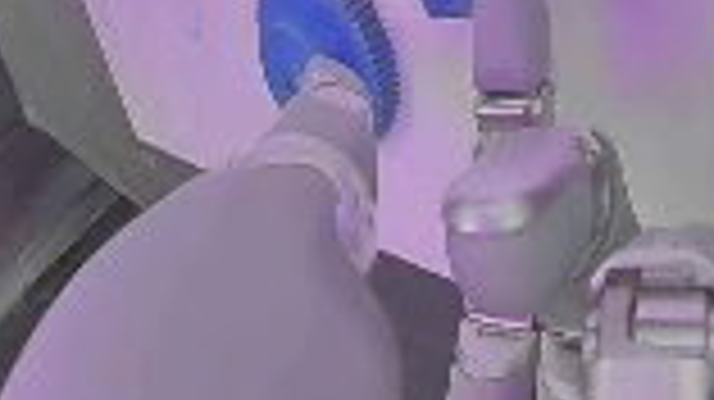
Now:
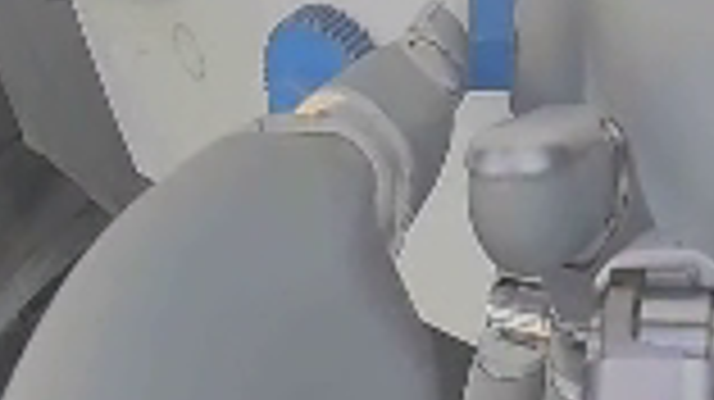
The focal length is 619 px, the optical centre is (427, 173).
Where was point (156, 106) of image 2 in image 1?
[155, 66]
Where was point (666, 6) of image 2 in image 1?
out of view
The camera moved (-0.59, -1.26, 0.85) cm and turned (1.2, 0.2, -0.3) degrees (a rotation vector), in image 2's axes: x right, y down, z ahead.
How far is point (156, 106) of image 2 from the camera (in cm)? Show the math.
Match in image 1: (155, 66)
Lens distortion: too large to triangulate
Depth: about 30.7 cm
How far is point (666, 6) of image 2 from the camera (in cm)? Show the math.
Match in image 1: out of view, so can't triangulate
Depth: about 12.5 cm
